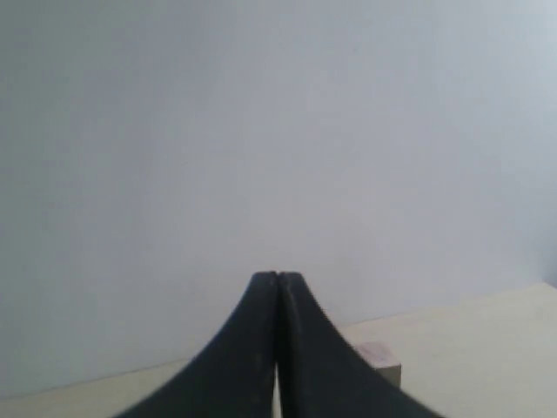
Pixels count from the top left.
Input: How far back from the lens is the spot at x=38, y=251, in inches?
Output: 24.9
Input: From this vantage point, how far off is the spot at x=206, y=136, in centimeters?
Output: 68.2
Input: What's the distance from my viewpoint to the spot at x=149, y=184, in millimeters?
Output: 668
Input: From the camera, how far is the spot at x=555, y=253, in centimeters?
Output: 106.5
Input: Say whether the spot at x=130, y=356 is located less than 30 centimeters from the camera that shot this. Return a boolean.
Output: False
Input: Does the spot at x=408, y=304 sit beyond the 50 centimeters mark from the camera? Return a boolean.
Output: True
